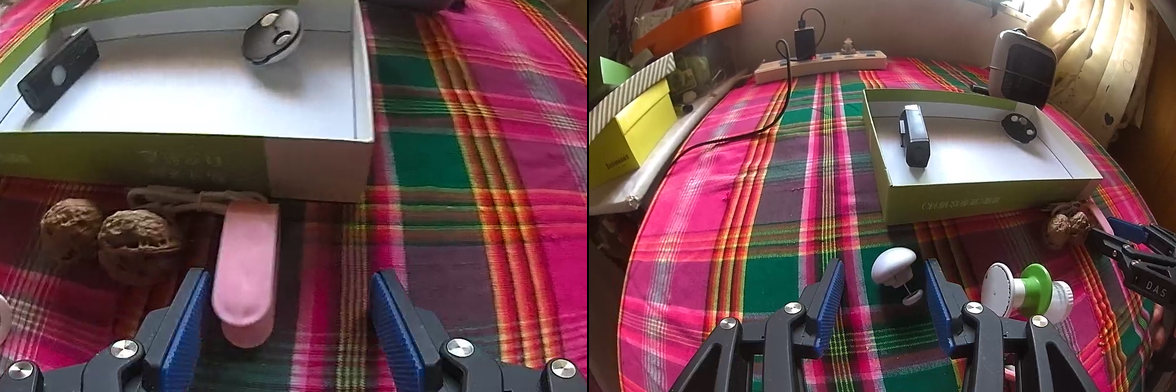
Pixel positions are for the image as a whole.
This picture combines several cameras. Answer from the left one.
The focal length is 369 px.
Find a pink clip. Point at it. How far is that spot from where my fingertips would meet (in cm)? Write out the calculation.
Where the fingertips would meet: at (290, 286), depth ≈ 12.9 cm
Pink clip: at (248, 270), depth ≈ 10.6 cm
Forward = object depth − fingertip depth = 10.6 − 12.9 = -2.3 cm
Right of the fingertips ≈ -1.3 cm
Down from the fingertips ≈ -1.1 cm
Total distance = √(forward² + right² + down²) = √((-2.3)² + (-1.3)² + (-1.1)²) = 2.9 cm
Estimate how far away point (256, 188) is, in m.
0.14
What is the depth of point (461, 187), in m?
0.15
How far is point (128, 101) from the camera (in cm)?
20.1
